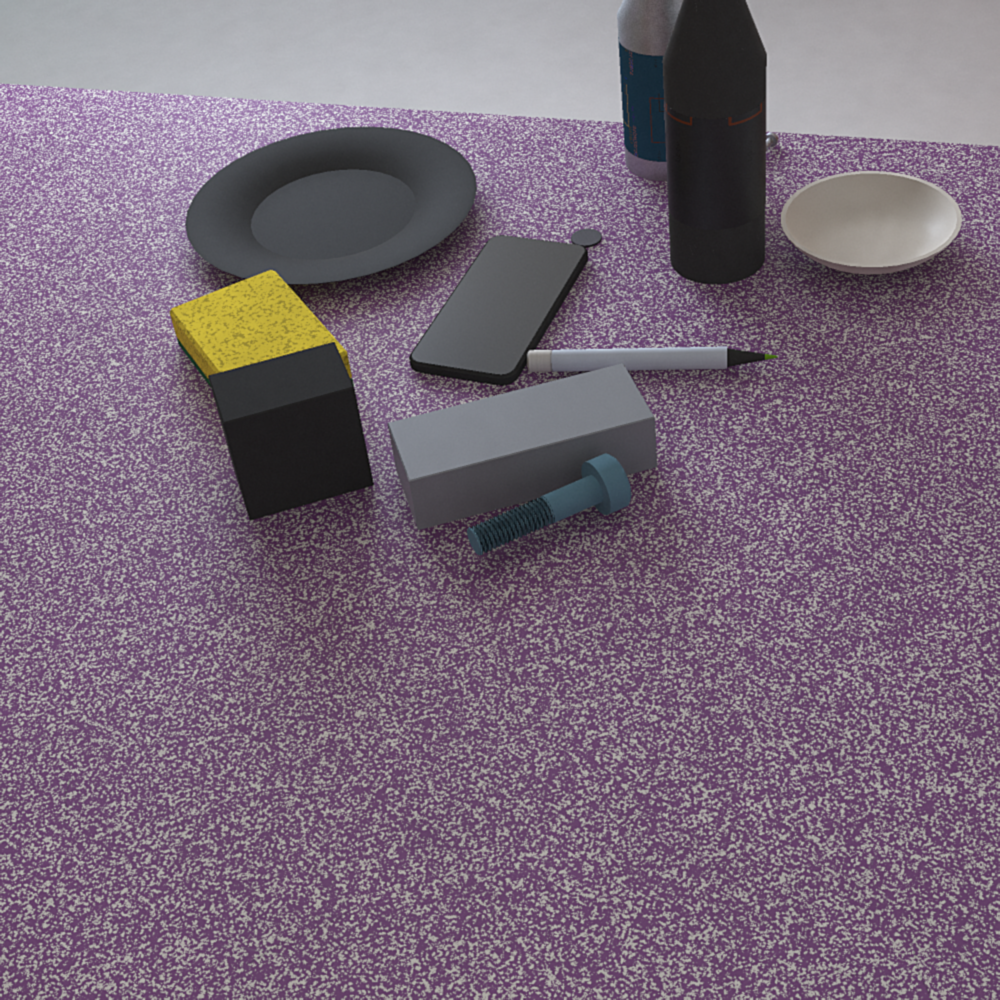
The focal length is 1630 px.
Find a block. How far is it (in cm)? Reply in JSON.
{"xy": [520, 444], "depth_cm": 86.4}
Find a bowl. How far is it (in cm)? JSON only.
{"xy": [871, 221], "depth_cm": 104.4}
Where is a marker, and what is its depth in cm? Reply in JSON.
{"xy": [641, 358], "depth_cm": 95.1}
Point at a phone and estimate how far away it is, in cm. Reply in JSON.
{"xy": [499, 310], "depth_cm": 100.5}
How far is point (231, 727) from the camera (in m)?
0.784
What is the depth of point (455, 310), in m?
1.010
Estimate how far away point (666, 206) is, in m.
1.090
